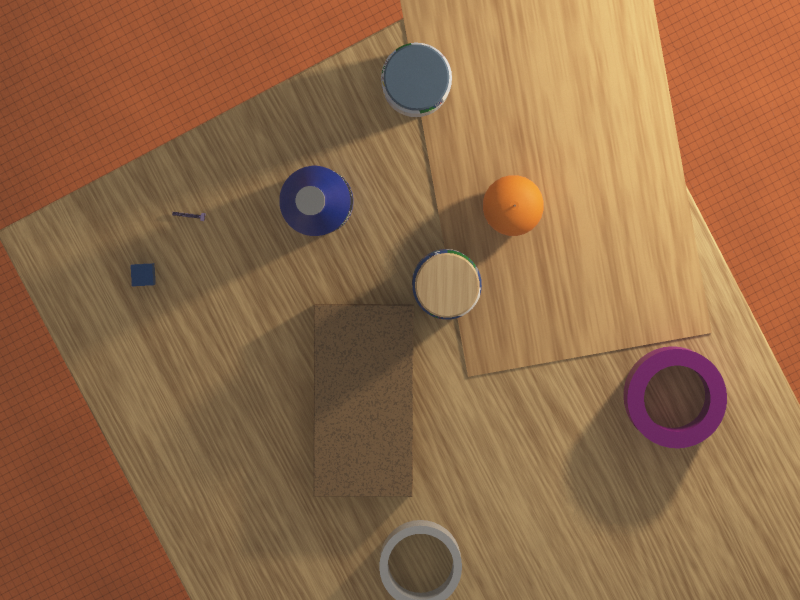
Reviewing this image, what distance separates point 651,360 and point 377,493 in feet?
1.144

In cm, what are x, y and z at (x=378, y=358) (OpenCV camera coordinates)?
(-2.5, 6.7, 263.4)

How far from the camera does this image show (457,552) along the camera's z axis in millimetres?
2629

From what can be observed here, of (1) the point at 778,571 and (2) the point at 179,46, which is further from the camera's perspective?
(2) the point at 179,46

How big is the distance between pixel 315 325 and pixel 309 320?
3.6 cm

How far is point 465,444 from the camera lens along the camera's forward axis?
8.766ft

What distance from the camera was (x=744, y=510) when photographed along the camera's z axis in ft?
8.774

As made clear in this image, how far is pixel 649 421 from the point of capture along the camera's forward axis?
2.622 meters

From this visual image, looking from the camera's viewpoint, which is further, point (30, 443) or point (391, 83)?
point (30, 443)

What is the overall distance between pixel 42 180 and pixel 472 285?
1028 millimetres

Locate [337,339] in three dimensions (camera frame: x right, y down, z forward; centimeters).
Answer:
(-7.2, 4.5, 263.3)

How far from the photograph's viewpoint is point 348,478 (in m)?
2.639

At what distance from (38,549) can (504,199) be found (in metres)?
1.141

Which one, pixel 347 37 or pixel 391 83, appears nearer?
pixel 391 83

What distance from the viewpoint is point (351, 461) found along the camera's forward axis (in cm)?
263.8

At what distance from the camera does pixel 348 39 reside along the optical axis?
11.047ft

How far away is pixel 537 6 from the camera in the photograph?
8.691 ft
